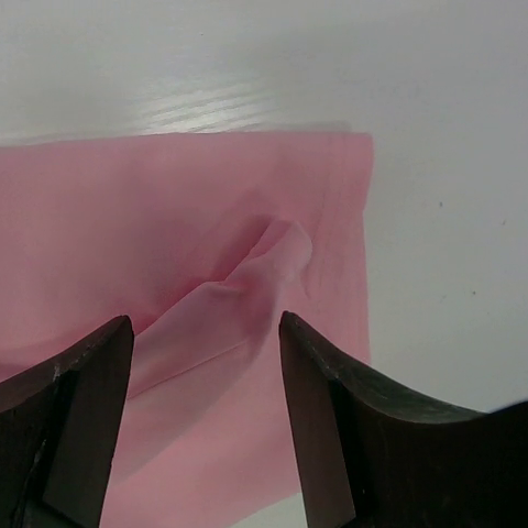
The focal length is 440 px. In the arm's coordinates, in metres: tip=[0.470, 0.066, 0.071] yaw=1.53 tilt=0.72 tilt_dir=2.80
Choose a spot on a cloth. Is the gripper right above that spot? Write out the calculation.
Cloth: at (4, 252)
Going straight down, the gripper lands at: (189, 300)
Offset right in the image ≈ -0.069 m
Offset up in the image ≈ 0.022 m
Image right, in the arm's axes = (cos(yaw), sin(yaw)) = (cos(1.53), sin(1.53)) = (0.041, 0.999)
Image up, in the arm's axes = (-sin(yaw), cos(yaw)) = (-0.999, 0.041)
Move = offset right × image right + offset up × image up = -0.069 × (0.041, 0.999) + 0.022 × (-0.999, 0.041) = (-0.025, -0.068) m
Goal = tip + move = (0.470, 0.066) + (-0.025, -0.068) = (0.445, -0.002) m
Distance to move = √((-0.025)² + (-0.068)²) = 0.072 m
Lined up (within 0.02 m)? 0.072 ≥ 0.02, so no
